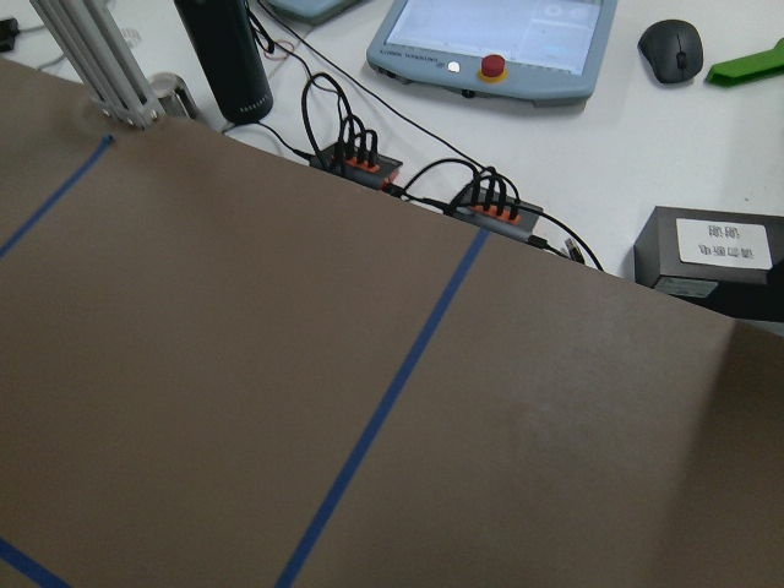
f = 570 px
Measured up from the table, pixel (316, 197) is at 0 inches.
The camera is 17 inches above the table.
